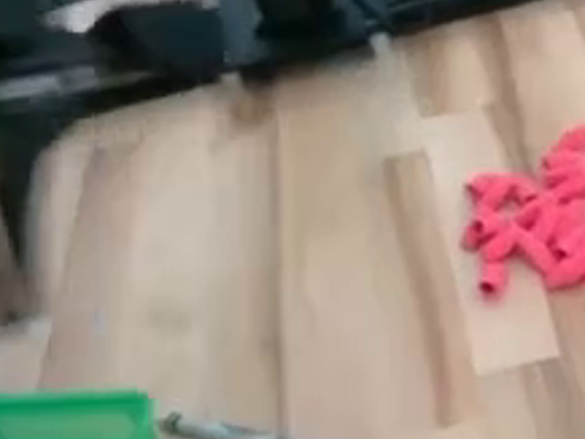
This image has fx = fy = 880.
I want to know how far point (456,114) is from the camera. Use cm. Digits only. 54.9
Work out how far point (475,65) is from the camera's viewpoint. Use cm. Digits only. 58.2
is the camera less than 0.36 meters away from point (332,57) no
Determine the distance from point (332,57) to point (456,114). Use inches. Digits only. 4.8
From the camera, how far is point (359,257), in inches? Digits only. 19.0
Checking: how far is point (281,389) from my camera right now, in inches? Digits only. 16.9
